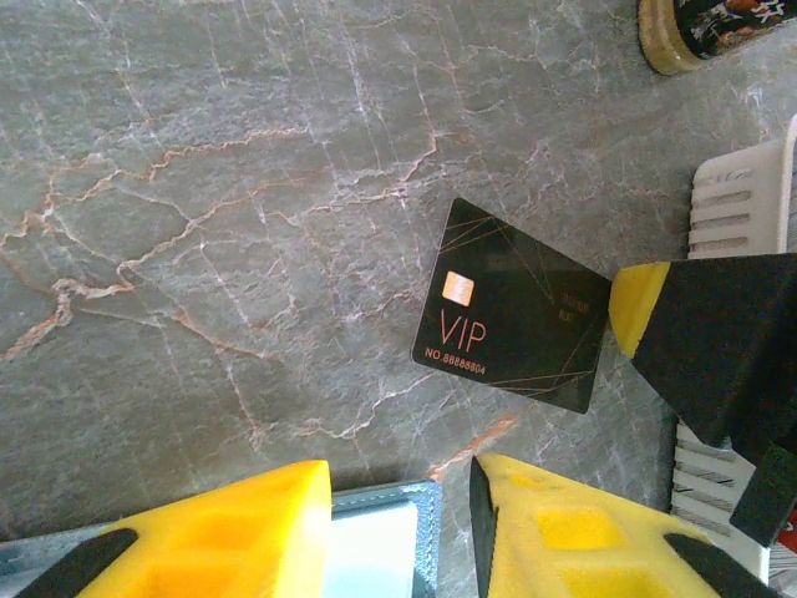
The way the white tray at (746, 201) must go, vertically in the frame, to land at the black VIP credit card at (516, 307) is down.
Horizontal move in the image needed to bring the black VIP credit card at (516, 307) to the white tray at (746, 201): right.
